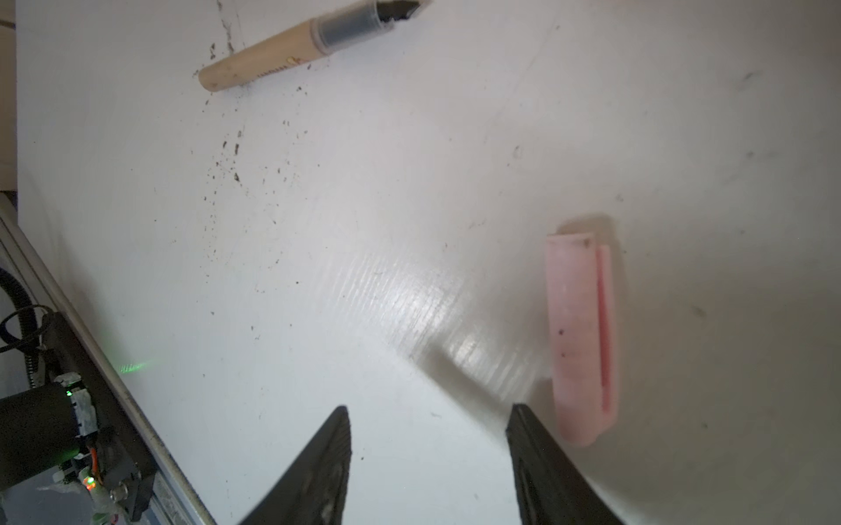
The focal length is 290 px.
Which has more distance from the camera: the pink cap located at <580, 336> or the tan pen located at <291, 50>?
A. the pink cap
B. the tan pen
B
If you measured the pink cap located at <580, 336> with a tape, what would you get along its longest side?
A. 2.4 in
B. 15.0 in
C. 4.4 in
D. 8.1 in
A
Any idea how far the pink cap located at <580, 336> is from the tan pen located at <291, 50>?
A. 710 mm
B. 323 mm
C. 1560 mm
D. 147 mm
D
